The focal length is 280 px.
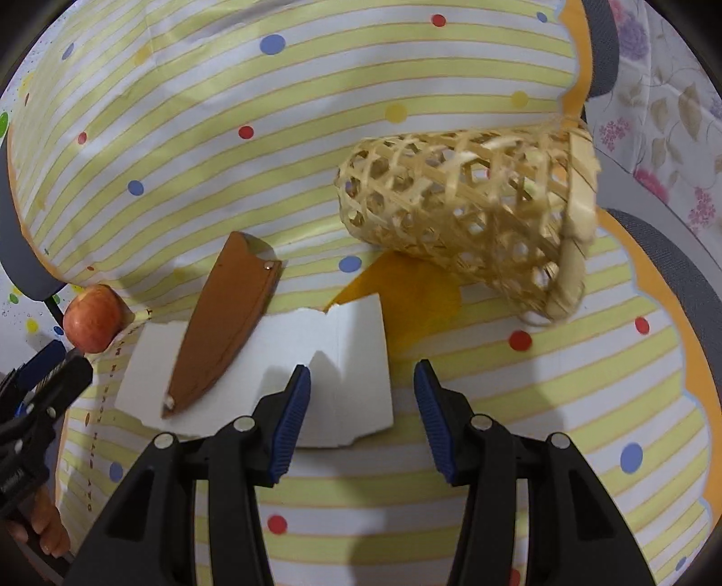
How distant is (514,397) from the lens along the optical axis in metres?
0.105

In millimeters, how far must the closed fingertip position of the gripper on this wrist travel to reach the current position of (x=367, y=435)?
28

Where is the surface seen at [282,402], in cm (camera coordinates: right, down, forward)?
(-2.7, 3.4, 8.9)

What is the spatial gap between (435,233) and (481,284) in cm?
4.8

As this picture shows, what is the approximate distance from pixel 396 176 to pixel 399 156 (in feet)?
0.037

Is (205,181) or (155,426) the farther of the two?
(205,181)

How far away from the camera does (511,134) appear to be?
0.295 ft

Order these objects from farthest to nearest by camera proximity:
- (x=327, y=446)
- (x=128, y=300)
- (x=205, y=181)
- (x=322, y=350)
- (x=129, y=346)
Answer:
(x=128, y=300)
(x=129, y=346)
(x=205, y=181)
(x=322, y=350)
(x=327, y=446)

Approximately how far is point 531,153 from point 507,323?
8.3 cm

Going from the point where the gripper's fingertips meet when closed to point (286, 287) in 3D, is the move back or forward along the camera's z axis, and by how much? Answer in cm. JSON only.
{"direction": "forward", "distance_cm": 5.0}

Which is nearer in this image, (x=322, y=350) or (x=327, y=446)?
(x=327, y=446)

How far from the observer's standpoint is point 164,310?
22.7cm

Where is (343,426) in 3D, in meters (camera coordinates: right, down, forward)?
(-0.007, 0.052, 0.111)

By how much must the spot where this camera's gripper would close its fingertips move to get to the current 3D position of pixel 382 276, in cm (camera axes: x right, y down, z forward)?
(1.2, -5.3, 3.4)

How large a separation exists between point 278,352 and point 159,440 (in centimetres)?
8.3

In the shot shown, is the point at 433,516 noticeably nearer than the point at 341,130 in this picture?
Yes

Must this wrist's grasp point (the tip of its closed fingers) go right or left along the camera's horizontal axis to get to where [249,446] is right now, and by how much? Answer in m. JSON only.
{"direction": "left", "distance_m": 0.033}

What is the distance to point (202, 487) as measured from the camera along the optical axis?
0.099 meters

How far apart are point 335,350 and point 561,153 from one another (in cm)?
13.1

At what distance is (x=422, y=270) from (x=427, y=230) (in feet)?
0.135

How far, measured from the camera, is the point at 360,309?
0.144 meters

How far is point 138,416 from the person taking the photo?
0.121m

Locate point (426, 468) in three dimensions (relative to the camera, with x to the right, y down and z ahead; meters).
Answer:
(0.027, 0.066, 0.096)

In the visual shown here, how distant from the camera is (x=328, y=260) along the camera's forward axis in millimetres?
186

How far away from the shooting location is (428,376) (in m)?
0.100

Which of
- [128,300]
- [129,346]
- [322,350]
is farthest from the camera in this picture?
[128,300]

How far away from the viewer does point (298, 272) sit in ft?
0.610
